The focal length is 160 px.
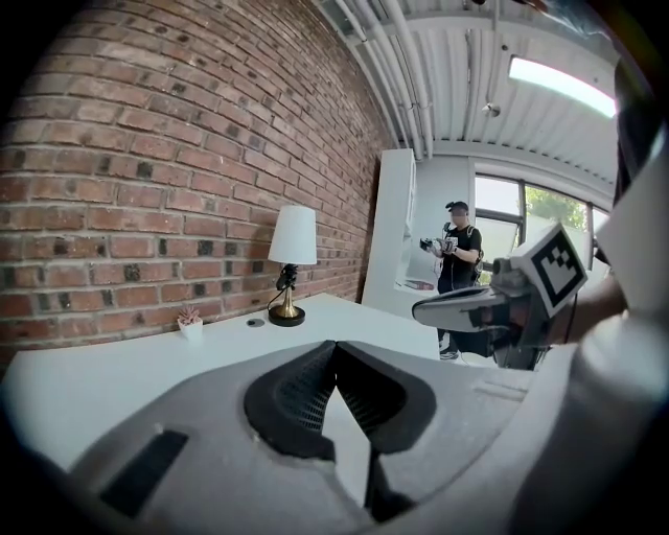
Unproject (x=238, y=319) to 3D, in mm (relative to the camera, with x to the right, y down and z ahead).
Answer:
(-321, 181, 465)

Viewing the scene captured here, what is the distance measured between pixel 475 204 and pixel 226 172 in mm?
2911

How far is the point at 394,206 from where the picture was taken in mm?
1184

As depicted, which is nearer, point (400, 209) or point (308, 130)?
point (308, 130)

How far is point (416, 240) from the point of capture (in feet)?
7.461

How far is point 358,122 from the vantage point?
893 mm

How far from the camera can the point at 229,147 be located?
1.131 feet

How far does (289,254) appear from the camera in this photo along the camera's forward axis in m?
0.447

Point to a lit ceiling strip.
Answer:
(559,84)

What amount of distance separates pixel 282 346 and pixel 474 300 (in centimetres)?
42.4

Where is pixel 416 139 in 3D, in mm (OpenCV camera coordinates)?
(1118, -1730, 1692)

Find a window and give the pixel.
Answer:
(512, 209)

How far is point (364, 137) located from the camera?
3.296ft

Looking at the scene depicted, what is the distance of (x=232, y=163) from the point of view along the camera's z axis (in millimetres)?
369

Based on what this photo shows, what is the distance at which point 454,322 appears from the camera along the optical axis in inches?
5.17

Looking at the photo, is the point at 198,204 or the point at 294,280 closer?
the point at 198,204

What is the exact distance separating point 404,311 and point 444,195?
6.624 ft

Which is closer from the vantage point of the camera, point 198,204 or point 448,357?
point 198,204

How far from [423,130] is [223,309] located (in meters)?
2.728
